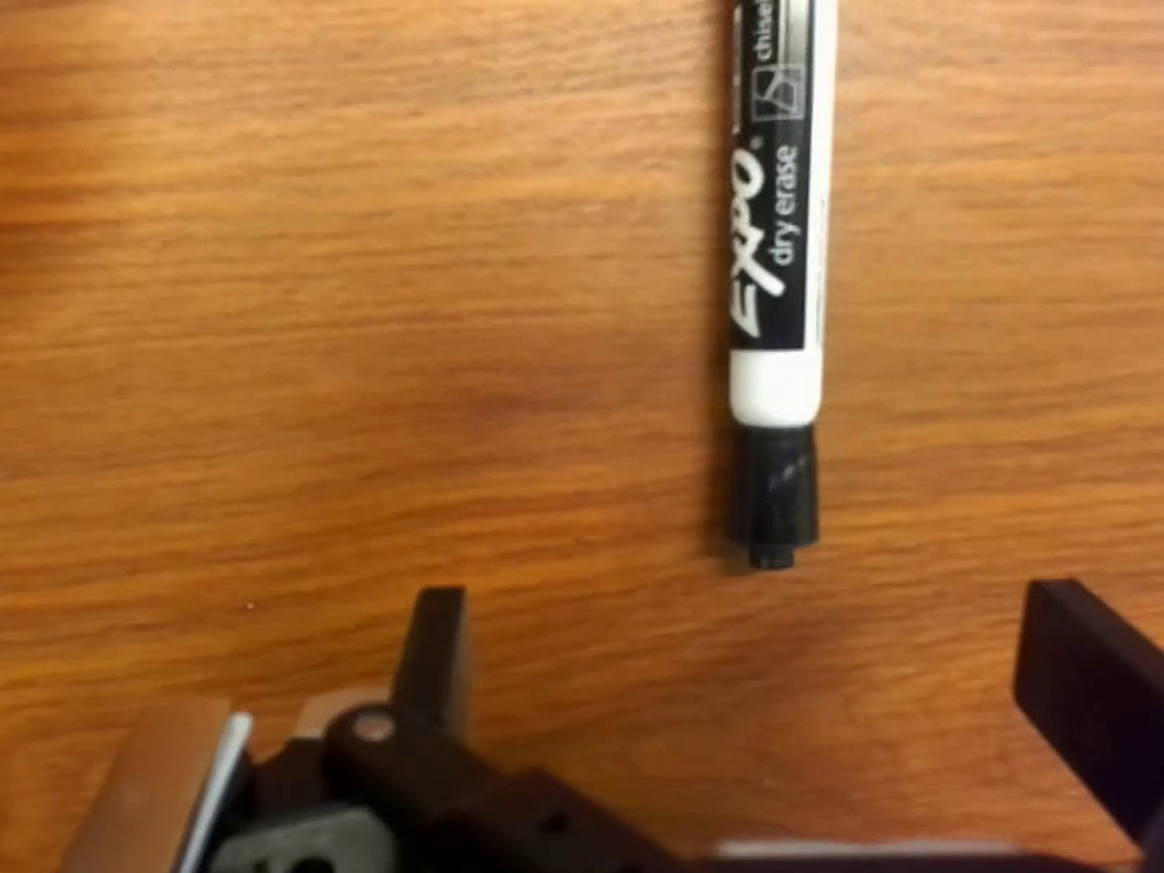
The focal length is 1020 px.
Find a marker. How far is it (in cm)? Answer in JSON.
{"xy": [790, 342], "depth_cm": 19.6}
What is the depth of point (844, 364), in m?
0.210
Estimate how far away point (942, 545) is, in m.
0.220
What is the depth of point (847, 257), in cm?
20.6
